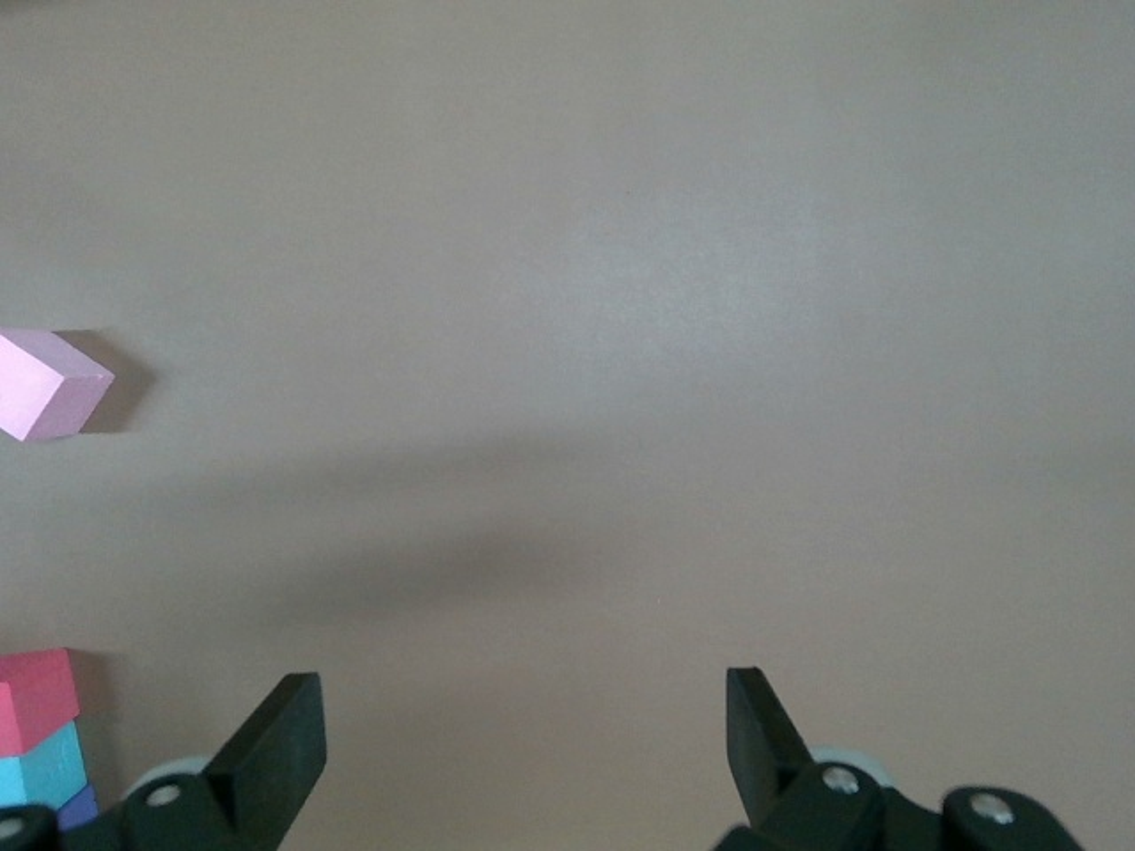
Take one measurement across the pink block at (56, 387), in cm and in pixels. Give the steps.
Actual span ≈ 7.9 cm
Endpoints: (56, 337), (56, 437)
Apparent span = 437 - 337 = 100 px
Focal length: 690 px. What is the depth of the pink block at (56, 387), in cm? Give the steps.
Distance from the camera = focal length × actual span / apparent span = 690 × 7.9 / 100 = 54.5 cm
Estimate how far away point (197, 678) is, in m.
0.58
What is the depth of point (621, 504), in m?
0.56
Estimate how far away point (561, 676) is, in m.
0.58
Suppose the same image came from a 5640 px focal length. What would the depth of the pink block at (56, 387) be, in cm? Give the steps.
Distance from the camera = focal length × actual span / apparent span = 5640 × 7.9 / 100 = 445.6 cm
